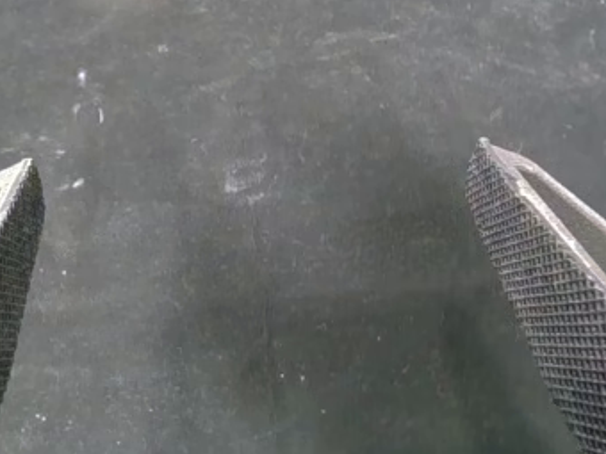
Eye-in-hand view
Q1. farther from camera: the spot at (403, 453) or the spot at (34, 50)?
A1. The spot at (34, 50).

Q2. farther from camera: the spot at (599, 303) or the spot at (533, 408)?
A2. The spot at (533, 408).

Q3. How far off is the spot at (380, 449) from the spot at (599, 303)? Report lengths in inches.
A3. 5.3 inches.

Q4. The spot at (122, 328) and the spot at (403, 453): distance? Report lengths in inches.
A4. 4.3 inches.

